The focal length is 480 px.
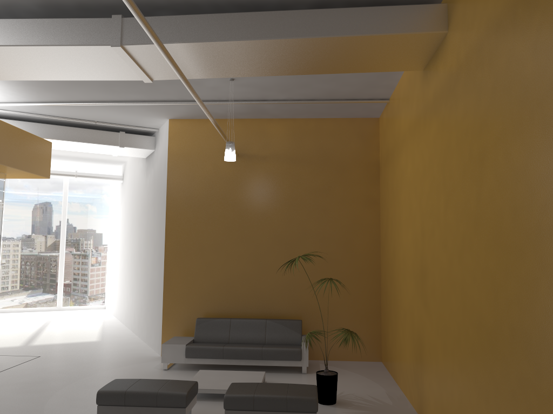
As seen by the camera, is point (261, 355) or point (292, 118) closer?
point (261, 355)

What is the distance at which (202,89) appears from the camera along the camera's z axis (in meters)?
7.57

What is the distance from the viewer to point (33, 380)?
714 cm

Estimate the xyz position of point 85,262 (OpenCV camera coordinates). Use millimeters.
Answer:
(-6340, 1838, 15904)

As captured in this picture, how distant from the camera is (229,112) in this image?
880 cm

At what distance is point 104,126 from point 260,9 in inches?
234

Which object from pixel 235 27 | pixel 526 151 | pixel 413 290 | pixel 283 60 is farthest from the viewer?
pixel 413 290

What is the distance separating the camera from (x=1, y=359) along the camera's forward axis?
849cm

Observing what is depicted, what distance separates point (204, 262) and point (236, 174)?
175cm

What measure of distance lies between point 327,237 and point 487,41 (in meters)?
5.60

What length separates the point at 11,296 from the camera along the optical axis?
14874 mm

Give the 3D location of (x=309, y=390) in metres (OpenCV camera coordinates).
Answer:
(0.36, 2.04, 5.31)

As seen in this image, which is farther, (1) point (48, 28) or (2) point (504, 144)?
(1) point (48, 28)

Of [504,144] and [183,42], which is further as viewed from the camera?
[183,42]

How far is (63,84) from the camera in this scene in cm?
742

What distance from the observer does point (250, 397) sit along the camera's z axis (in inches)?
201

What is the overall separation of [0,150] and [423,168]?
6417mm

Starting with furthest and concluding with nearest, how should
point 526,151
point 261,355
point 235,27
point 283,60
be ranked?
1. point 261,355
2. point 283,60
3. point 235,27
4. point 526,151

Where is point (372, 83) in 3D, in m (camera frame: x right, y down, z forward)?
(1.46, -1.87, 7.24)

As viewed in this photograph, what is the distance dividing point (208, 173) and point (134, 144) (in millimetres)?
2066

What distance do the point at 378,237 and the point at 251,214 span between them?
94.7 inches

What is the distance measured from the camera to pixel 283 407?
16.6 ft

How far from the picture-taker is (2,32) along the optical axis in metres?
4.94
